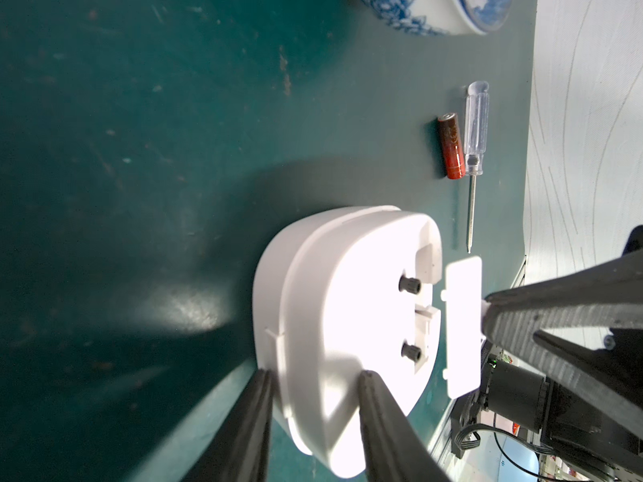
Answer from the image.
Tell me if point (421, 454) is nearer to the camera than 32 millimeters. no
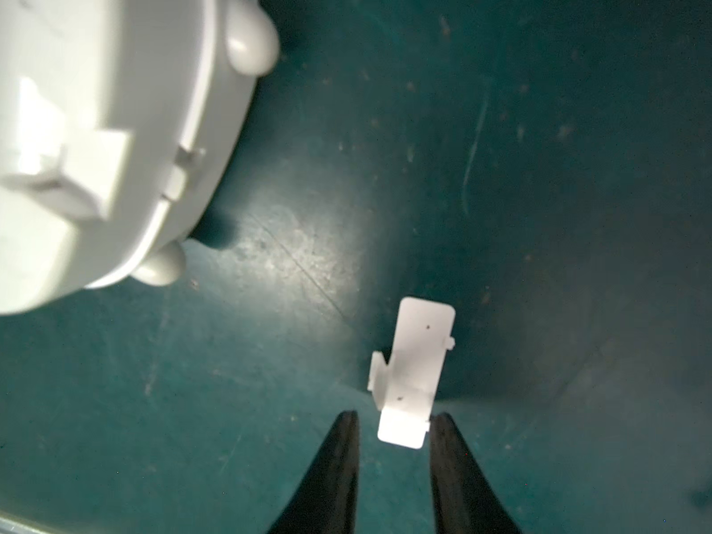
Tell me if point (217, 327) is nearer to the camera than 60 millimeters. no
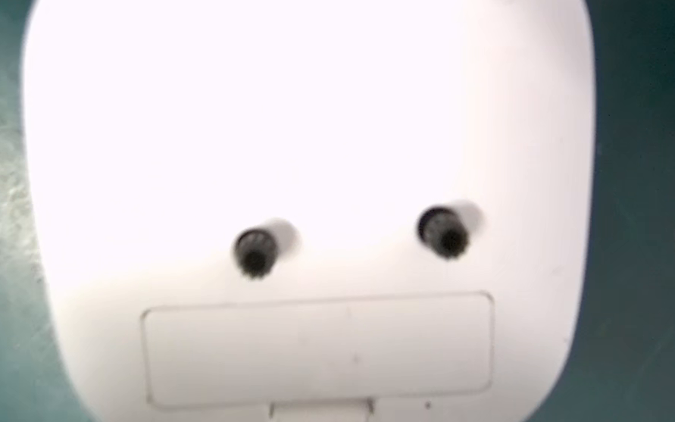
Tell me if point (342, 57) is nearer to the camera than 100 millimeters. yes
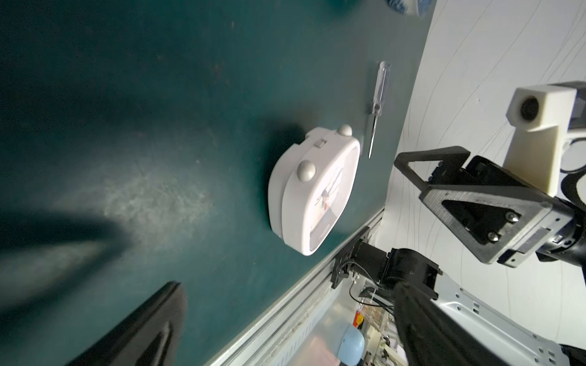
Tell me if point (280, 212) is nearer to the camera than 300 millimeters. yes
